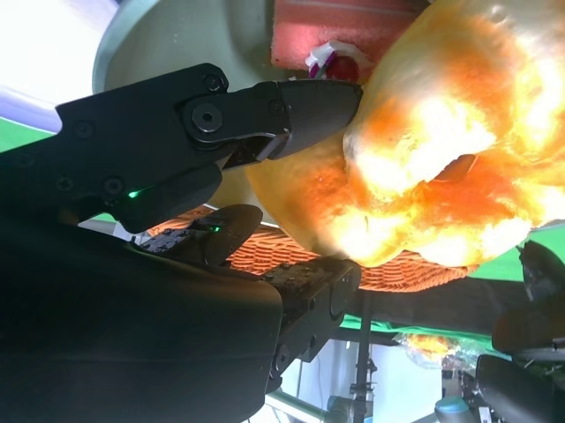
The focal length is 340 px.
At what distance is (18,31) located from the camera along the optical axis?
0.679ft

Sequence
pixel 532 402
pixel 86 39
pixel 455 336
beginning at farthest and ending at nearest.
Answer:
pixel 455 336, pixel 86 39, pixel 532 402

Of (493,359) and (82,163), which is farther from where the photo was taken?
(493,359)

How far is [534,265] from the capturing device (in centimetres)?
17.5

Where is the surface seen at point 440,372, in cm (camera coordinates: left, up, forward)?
(-76.7, -81.0, 169.6)

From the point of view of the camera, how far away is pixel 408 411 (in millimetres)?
1591

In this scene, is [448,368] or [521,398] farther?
[448,368]

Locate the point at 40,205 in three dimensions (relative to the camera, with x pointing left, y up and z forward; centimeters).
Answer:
(4.6, 0.1, 6.3)

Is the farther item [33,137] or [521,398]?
[33,137]

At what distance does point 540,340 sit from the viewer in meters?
0.161

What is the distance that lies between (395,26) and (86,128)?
0.392 feet

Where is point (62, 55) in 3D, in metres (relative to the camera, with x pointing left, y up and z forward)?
(0.146, 0.101, 0.221)

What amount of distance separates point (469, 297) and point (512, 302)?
0.105 metres

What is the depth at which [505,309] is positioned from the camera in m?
0.856

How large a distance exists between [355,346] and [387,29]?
1573 millimetres

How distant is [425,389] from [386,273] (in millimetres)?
1534

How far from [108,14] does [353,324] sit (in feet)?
2.937

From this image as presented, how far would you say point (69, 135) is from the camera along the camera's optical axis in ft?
0.217

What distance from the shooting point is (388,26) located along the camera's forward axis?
0.134 m

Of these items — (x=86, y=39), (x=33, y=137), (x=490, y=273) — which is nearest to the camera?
(x=86, y=39)

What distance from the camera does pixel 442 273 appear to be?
0.338 metres

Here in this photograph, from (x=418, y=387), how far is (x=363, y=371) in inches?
41.28

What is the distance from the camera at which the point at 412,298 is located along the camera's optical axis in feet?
2.894
